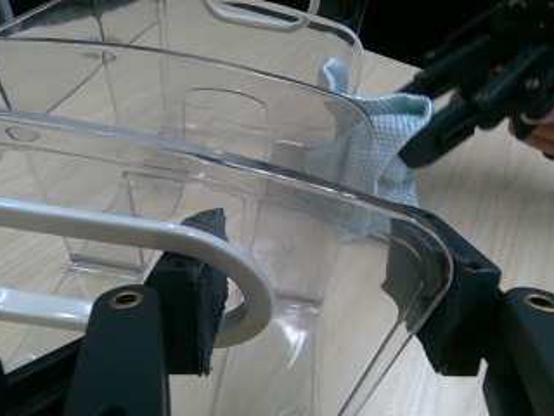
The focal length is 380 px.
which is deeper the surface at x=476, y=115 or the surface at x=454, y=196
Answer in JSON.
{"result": "surface at x=454, y=196"}

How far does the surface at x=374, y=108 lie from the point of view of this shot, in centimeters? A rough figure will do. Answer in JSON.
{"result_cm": 22}

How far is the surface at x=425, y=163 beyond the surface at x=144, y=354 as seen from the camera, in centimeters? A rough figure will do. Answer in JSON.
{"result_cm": 16}

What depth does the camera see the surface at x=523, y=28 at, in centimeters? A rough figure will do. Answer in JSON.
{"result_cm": 21}

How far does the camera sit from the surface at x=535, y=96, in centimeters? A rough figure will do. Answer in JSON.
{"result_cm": 19}

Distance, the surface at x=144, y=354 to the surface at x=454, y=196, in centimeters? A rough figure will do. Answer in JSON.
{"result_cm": 30}

